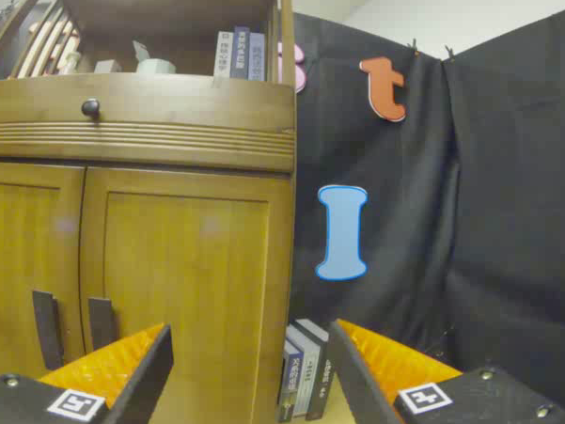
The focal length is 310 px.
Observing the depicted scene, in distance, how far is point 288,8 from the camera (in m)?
0.45

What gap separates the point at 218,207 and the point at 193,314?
160 mm

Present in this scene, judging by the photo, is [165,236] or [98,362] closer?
[98,362]

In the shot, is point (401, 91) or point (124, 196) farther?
point (401, 91)

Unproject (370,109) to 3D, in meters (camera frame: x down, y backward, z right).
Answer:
(-0.358, -0.871, 0.284)

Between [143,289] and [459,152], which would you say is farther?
[459,152]

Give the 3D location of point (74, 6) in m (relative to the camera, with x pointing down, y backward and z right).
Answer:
(-0.592, -0.447, -0.503)

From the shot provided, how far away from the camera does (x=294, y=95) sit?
411 mm

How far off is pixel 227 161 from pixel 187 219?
9.6cm

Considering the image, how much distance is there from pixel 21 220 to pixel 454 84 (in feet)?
4.39

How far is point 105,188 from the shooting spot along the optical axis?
0.33 meters

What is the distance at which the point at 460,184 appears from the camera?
35.58 inches

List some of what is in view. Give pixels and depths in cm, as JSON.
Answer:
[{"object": "shoe cabinet", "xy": [122, 250], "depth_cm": 33.2}]

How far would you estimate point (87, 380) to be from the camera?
0.259 feet

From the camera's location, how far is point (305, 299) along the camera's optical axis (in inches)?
31.97

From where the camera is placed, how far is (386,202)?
2.876 feet

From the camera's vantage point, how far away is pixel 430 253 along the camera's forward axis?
89.2cm

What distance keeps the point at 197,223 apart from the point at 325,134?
58.0cm
